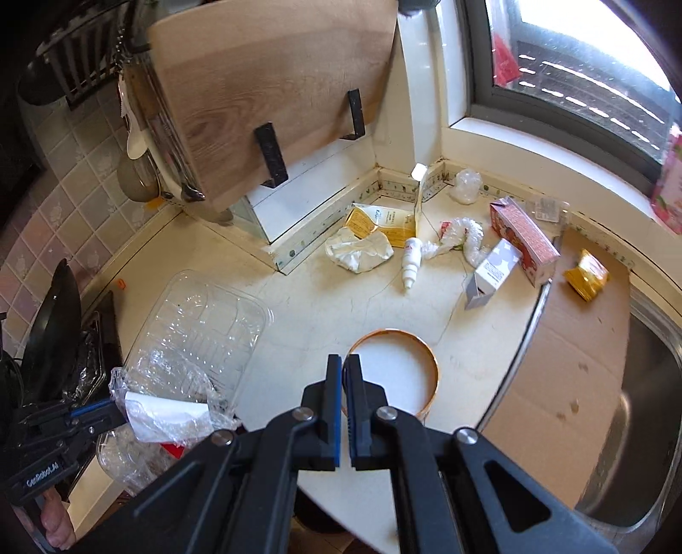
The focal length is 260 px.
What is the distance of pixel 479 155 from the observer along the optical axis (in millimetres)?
381

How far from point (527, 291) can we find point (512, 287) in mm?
22

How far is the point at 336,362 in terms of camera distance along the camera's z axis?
0.106 m

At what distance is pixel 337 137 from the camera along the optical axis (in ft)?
1.068

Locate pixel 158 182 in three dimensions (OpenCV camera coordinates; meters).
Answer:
(-0.347, -0.208, 0.372)

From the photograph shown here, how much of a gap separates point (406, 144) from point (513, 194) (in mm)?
215

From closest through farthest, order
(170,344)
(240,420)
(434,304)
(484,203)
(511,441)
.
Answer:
(511,441)
(240,420)
(434,304)
(170,344)
(484,203)

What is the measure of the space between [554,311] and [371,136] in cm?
40.4

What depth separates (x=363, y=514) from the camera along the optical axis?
0.591 ft

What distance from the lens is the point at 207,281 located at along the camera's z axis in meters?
0.418

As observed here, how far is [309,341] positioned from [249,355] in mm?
80

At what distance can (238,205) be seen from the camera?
0.339 m

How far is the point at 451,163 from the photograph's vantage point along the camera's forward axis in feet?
1.412

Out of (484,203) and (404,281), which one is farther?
(484,203)

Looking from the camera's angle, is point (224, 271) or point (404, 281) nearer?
point (404, 281)

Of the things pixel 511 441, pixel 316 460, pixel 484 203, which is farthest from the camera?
pixel 484 203

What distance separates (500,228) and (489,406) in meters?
0.254

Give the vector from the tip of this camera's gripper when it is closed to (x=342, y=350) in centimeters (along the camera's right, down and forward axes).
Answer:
(0.0, 2.9, 16.4)

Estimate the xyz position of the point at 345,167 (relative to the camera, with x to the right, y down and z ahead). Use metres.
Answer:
(0.007, -0.211, 0.404)

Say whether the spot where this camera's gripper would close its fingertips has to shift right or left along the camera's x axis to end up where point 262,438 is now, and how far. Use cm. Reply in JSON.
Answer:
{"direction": "left", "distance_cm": 2.4}

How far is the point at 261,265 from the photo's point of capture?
40.9 cm

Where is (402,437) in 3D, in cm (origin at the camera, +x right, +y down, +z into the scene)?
(1.7, 4.0, 6.4)

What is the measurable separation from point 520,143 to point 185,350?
2.125ft

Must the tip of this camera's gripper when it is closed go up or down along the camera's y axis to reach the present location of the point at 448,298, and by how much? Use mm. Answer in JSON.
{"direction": "up", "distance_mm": 30}

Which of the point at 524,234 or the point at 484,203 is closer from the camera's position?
the point at 524,234

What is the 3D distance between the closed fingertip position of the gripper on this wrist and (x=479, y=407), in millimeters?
184

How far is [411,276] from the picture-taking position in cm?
31.8
